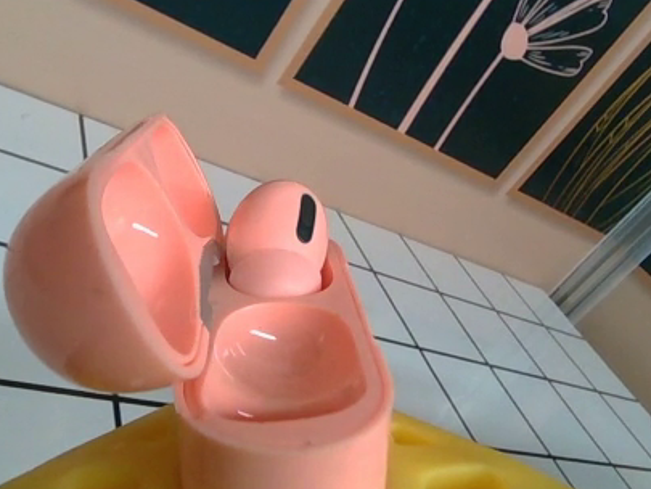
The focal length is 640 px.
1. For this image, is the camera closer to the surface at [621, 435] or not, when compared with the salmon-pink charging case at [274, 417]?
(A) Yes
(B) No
B
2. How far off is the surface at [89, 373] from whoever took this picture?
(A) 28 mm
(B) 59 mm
B
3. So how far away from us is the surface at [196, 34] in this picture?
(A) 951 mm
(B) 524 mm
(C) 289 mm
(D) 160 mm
B
